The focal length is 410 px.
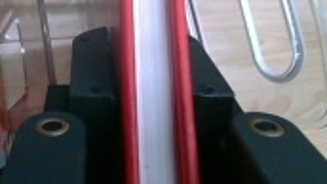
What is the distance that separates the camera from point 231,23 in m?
0.358

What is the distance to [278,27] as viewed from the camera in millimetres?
328

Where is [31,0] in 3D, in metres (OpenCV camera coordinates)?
(-0.068, -0.047, 0.203)

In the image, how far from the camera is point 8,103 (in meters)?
0.285

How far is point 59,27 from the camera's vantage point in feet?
1.084

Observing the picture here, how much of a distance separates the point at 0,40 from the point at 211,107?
249 millimetres

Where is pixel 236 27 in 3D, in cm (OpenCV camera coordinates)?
(6.0, -5.5, 36.1)

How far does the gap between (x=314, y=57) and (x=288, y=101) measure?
3.7 centimetres

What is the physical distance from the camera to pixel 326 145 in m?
0.459

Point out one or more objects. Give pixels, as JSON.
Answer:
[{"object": "clear acrylic book stand", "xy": [284, 19]}]

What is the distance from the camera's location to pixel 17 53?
0.306 m

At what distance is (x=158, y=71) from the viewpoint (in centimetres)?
7.7

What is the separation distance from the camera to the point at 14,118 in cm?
27.4
